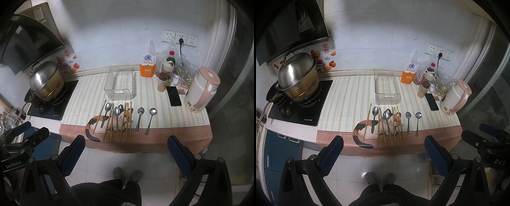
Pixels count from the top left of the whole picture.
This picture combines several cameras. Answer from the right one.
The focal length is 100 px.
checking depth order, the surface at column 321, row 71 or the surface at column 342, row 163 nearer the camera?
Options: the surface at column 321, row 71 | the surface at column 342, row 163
the surface at column 321, row 71
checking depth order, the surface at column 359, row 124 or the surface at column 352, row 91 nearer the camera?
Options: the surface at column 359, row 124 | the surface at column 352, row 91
the surface at column 359, row 124
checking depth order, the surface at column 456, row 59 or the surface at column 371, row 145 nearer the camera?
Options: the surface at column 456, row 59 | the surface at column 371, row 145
the surface at column 371, row 145
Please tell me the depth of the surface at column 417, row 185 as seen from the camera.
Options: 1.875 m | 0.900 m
0.900 m
